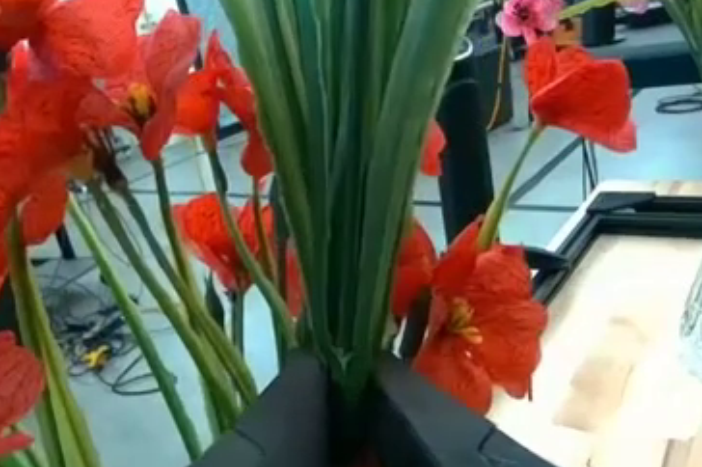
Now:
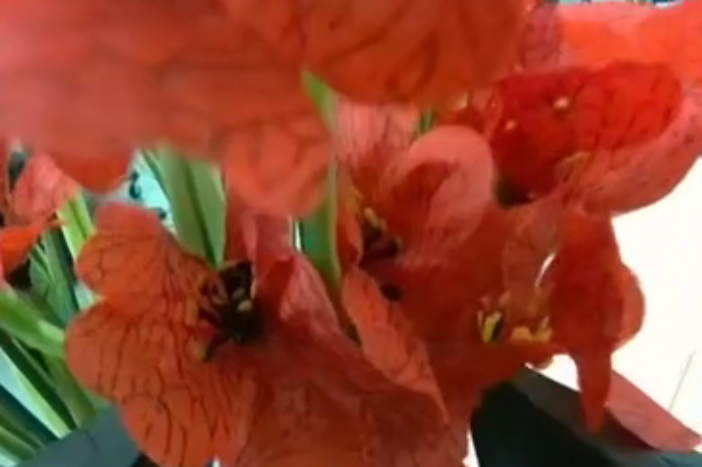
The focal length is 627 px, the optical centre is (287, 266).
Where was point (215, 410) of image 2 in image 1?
moved
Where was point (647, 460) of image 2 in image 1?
on the gripper
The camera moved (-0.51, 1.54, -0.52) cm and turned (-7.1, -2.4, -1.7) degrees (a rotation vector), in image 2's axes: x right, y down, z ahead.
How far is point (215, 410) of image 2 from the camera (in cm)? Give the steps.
Match in image 1: it moved, so can't triangulate
Depth by eye ≈ 7.3 cm
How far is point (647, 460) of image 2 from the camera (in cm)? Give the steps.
Match in image 1: it moves with the camera, so can't triangulate
Depth by eye ≈ 6.6 cm
